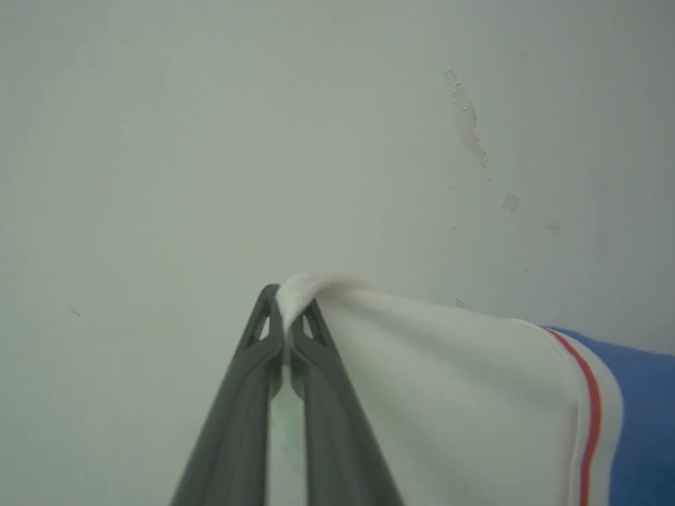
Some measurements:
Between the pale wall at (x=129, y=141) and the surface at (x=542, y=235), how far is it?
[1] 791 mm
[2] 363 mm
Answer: 2
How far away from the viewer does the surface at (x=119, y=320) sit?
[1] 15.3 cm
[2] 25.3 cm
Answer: 2
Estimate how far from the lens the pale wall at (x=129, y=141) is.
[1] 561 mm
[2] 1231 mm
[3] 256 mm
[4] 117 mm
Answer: 3
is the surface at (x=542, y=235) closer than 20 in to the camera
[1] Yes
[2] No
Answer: 1
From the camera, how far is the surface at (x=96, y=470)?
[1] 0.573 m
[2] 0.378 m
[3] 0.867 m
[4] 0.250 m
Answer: 4
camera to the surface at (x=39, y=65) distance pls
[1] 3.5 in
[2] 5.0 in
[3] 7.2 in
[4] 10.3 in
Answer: 4
